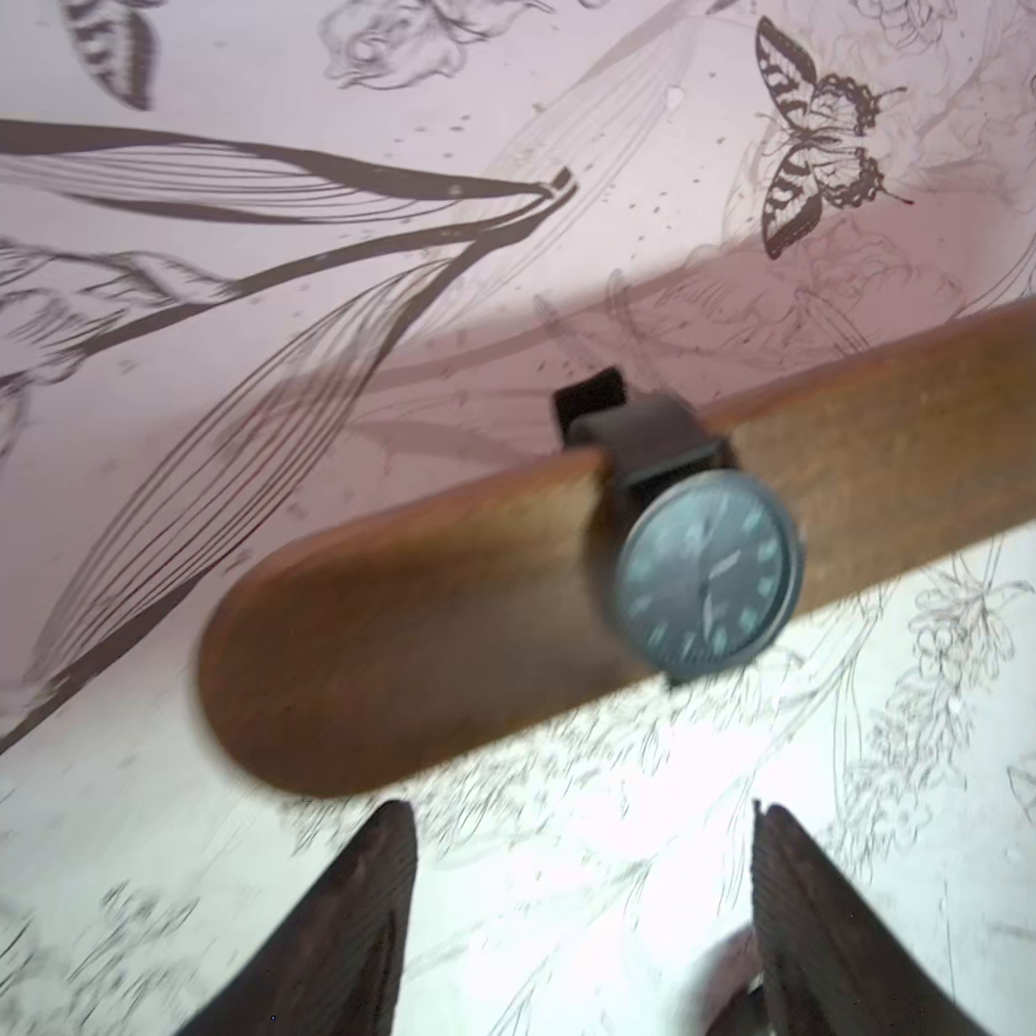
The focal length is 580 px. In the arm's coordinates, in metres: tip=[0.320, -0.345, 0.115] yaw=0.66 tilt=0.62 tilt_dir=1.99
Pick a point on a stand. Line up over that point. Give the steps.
Stand: pixel (413, 646)
Going straight down, the gripper lands at: (537, 708)
Gap right in the image ≈ -0.031 m
Gap up in the image ≈ 0.027 m
Image right, in the arm's axes = (cos(yaw), sin(yaw)) = (cos(0.66), sin(0.66)) = (0.790, 0.613)
Image up, in the arm's axes = (-sin(yaw), cos(yaw)) = (-0.613, 0.790)
Move = gap right × image right + gap up × image up = -0.031 × (0.790, 0.613) + 0.027 × (-0.613, 0.790) = (-0.041, 0.002) m
Target = tip + move = (0.320, -0.345) + (-0.041, 0.002) = (0.279, -0.343) m
Length of the move = √((-0.041)² + 0.002²) = 0.041 m
Already lined up (within 0.02 m)? 0.041 ≥ 0.02, so no
